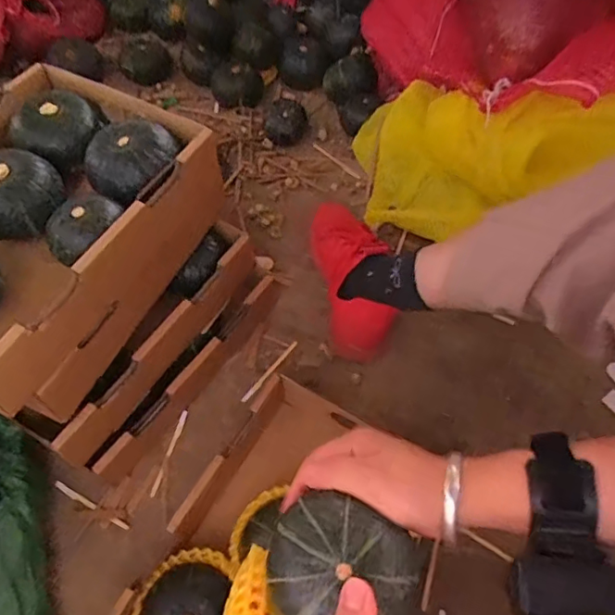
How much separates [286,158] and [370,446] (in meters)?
0.666

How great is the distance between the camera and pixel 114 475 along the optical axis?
614mm

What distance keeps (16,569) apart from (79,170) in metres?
0.397

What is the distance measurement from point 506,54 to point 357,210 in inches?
12.45

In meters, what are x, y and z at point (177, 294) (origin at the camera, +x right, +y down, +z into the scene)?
(-0.150, -0.015, 0.613)

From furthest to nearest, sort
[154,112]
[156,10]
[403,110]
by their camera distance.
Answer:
1. [156,10]
2. [403,110]
3. [154,112]

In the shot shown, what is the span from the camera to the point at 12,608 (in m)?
0.507

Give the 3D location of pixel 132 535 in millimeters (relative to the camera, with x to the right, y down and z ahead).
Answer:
(-189, 247, 577)

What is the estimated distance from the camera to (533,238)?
1.662 feet

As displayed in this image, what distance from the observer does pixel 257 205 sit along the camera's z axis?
2.753ft

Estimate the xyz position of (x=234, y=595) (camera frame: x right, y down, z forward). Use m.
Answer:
(-0.045, 0.177, 0.328)

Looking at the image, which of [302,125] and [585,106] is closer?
[585,106]

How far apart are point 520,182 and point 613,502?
0.470 m

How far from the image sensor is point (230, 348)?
692mm

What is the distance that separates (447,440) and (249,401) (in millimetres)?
246

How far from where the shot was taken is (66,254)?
470 mm

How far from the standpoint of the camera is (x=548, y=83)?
1.973 ft

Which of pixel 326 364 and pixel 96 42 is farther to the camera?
pixel 96 42

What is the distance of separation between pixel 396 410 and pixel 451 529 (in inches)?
13.51

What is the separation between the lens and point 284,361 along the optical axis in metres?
0.695

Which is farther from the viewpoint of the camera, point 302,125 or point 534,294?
point 302,125

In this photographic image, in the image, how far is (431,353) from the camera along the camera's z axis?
0.691m

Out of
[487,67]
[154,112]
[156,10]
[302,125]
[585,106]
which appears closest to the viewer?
[154,112]
